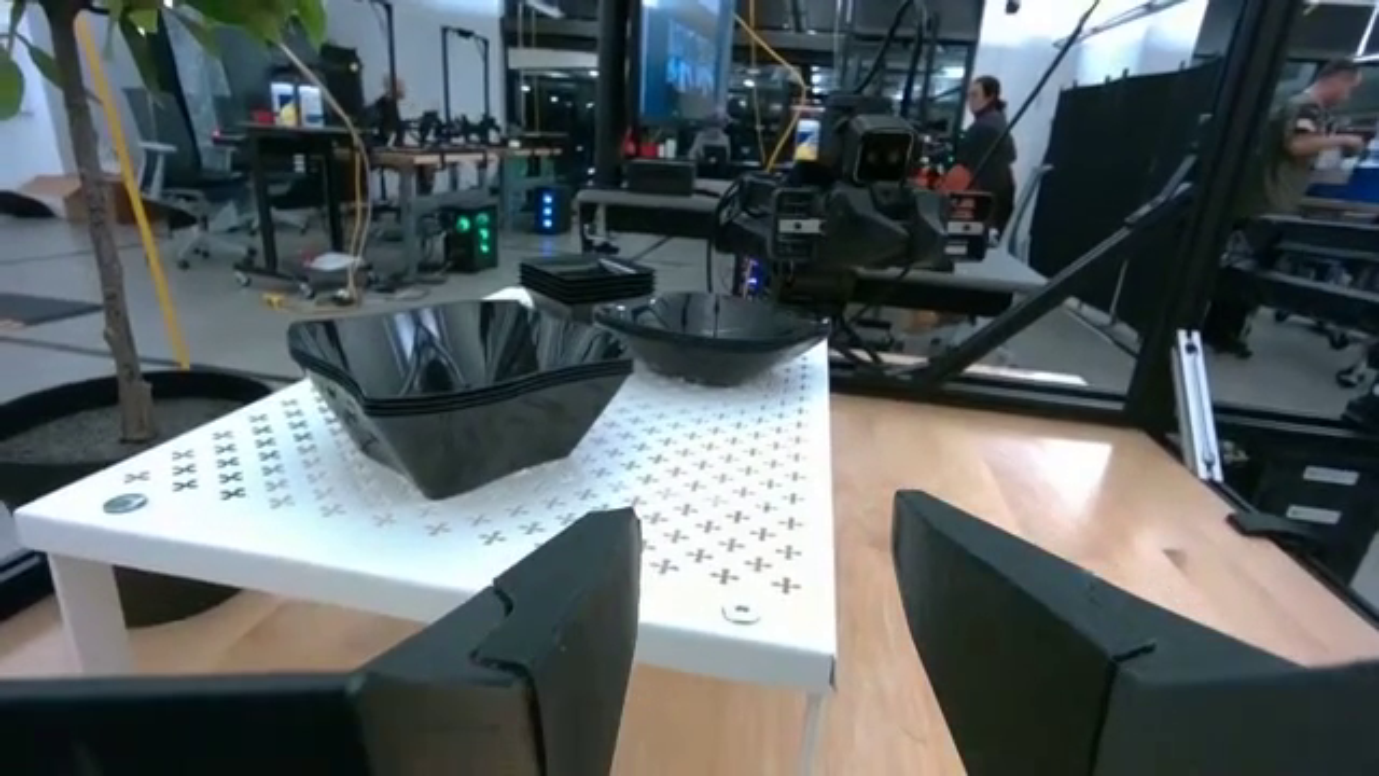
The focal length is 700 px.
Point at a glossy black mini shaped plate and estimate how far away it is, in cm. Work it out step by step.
Pixel: (701, 354)
Edge pixels: (596, 322), (803, 353)
Size in pixels = sqrt((803 - 596)^2 + (353 - 322)^2) = 209 px
True size: about 10.2 cm
Distance = focal length * true size / size in pixels = 700 * 10.2 / 209 = 34.2 cm
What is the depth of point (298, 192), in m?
4.779
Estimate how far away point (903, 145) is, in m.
0.560
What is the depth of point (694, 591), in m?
0.179
